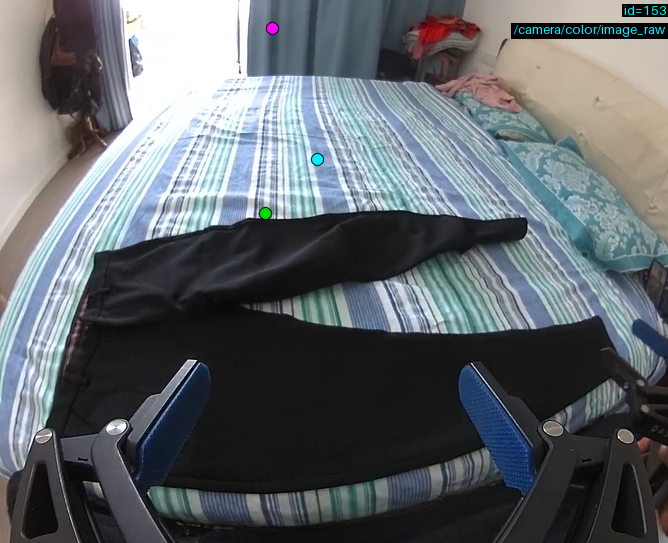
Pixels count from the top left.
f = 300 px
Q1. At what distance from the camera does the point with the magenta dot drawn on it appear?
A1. 170.1 centimeters

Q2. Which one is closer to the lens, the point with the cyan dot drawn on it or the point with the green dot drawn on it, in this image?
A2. the point with the green dot drawn on it

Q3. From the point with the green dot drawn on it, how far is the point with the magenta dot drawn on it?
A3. 210.1 centimeters

